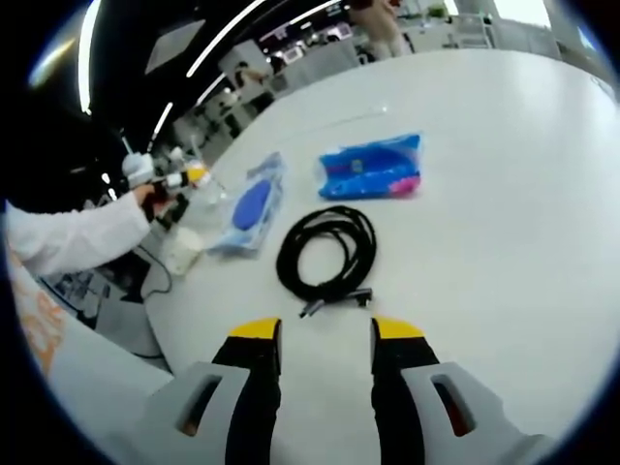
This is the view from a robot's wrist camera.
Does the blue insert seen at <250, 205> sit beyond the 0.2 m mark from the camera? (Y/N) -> Y
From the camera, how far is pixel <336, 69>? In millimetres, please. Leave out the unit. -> 831
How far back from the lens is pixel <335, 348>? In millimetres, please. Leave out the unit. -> 150
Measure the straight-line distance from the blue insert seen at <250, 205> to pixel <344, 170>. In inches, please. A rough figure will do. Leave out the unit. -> 7
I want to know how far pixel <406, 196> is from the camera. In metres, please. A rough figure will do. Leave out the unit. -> 0.20
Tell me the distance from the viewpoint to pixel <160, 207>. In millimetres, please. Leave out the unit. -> 355
